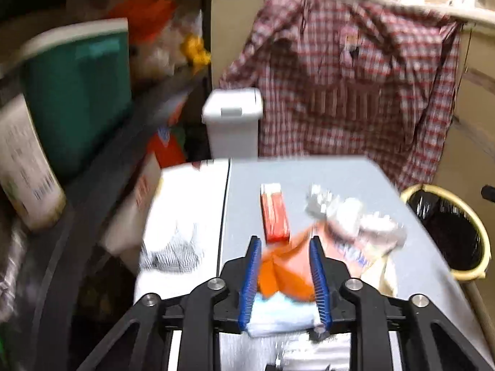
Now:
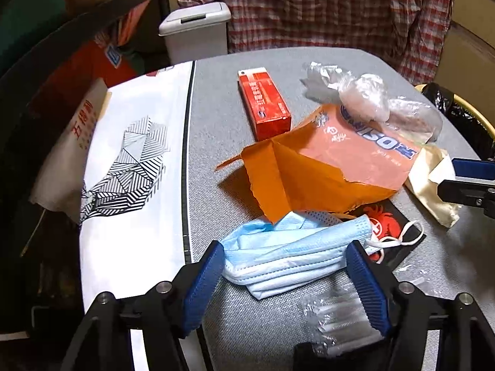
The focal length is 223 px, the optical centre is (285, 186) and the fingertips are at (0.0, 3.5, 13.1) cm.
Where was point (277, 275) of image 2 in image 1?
[265, 326]
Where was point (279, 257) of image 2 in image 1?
[268, 316]
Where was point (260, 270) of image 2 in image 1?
[256, 321]
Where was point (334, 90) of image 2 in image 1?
[323, 213]
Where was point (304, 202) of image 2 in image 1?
[284, 292]
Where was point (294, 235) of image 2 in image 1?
[277, 307]
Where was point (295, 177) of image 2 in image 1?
[280, 279]
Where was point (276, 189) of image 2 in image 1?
[272, 280]
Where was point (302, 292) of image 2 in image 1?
[278, 337]
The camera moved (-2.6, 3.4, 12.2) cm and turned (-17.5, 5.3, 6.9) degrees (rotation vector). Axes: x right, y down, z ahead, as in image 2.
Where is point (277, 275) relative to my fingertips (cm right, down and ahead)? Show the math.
In image 1: (265, 326)
Lens distortion: too large to triangulate
Depth by eye ≈ 12.2 cm
Right of the camera ≈ -0.5 cm
Down from the camera ≈ 5.2 cm
From the fingertips = (right, down, depth) - fingertips = (-0.5, 5.2, 12.2) - (0.0, 3.5, 13.1) = (-0.5, 1.7, -0.9) cm
Between the fingers? maybe
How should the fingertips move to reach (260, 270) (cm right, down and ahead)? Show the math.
In image 1: (256, 321)
Lens distortion: too large to triangulate
Depth by eye ≈ 12.1 cm
Right of the camera ≈ -1.4 cm
Down from the camera ≈ 4.8 cm
From the fingertips = (right, down, depth) - fingertips = (-1.4, 4.8, 12.1) - (0.0, 3.5, 13.1) = (-1.4, 1.3, -1.0) cm
Between the fingers? maybe
